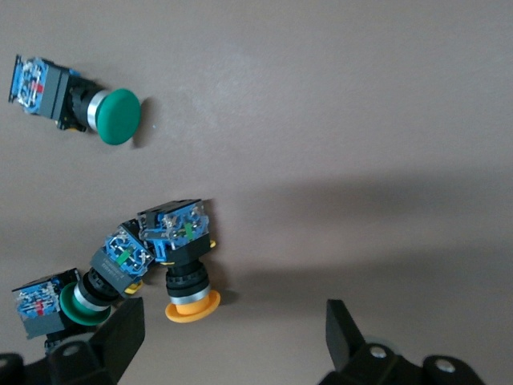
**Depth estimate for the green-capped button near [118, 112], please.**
20.2 cm or so.

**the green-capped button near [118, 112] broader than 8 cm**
nope

